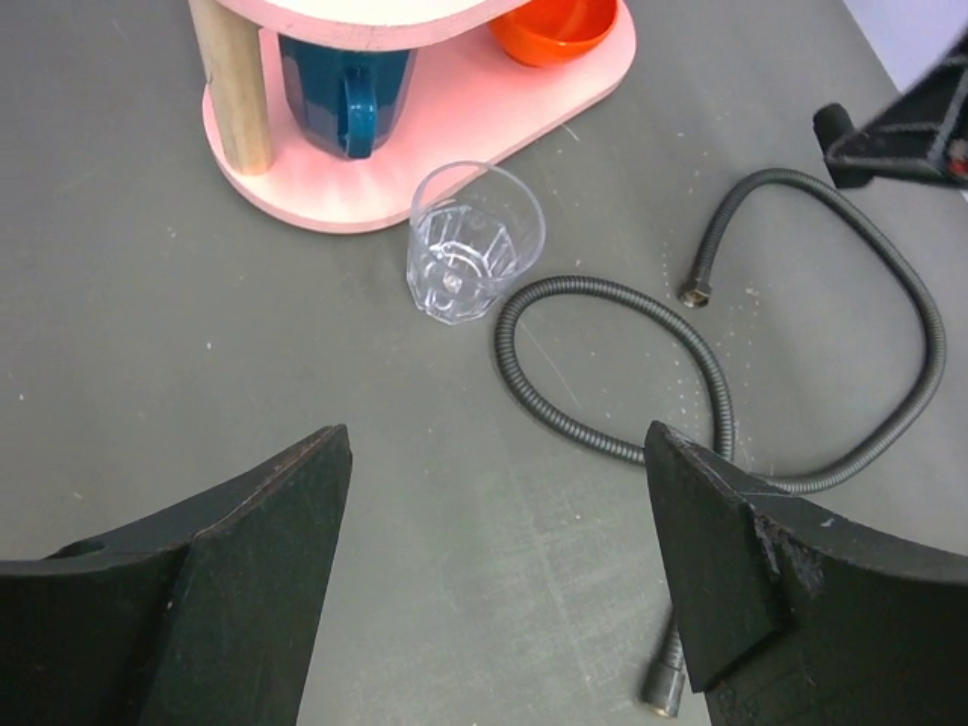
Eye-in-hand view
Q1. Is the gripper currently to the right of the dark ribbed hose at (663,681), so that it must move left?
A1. no

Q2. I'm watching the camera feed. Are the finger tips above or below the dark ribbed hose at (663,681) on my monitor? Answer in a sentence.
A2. In the frame, the finger tips are above the dark ribbed hose at (663,681).

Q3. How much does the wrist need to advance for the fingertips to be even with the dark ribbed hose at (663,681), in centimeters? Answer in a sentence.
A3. To be level with the dark ribbed hose at (663,681), the gripper must still advance 0.5 centimeters.

